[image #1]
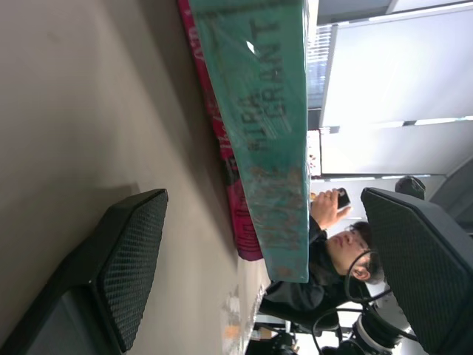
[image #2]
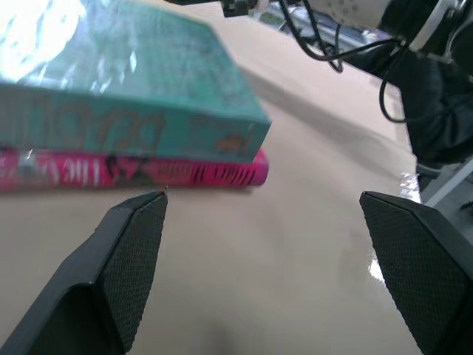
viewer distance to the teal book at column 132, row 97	136 millimeters
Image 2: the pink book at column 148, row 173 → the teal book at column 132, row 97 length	46 millimeters
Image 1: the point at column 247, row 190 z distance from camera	154 millimeters
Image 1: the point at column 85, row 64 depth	74 millimeters
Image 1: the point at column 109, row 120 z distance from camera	82 millimeters
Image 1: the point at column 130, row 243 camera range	69 millimeters
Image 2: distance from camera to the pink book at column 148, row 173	166 millimeters
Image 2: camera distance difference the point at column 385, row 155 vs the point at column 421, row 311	256 millimeters
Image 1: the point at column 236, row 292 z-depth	234 millimeters
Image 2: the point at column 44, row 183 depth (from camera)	144 millimeters
